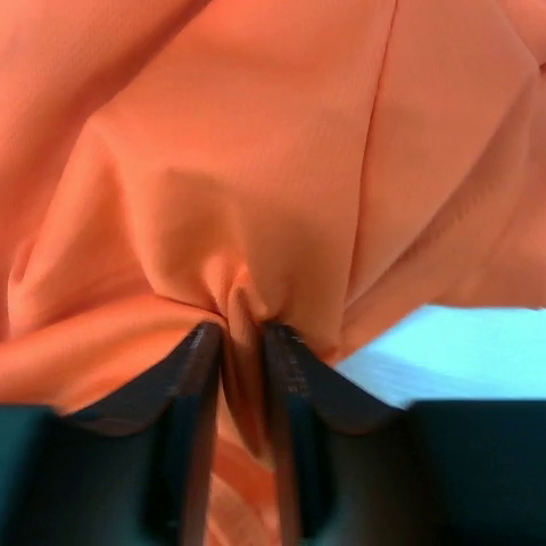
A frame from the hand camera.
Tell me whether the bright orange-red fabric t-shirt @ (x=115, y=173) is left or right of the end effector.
Left.

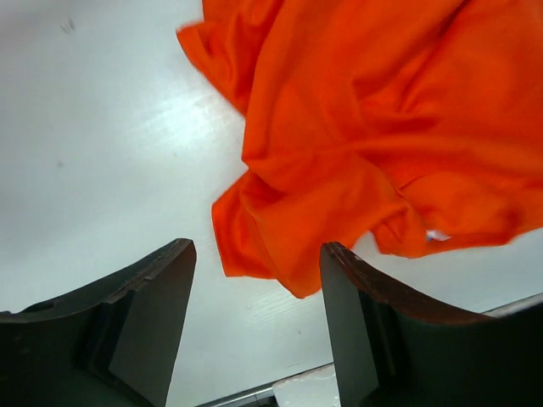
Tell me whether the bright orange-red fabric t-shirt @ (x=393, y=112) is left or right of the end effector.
Right.

